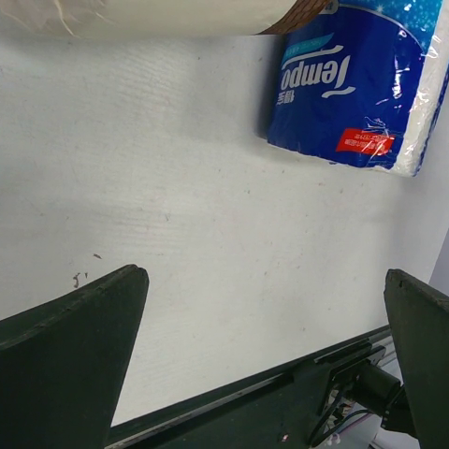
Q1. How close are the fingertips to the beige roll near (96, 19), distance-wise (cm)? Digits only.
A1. 9.6

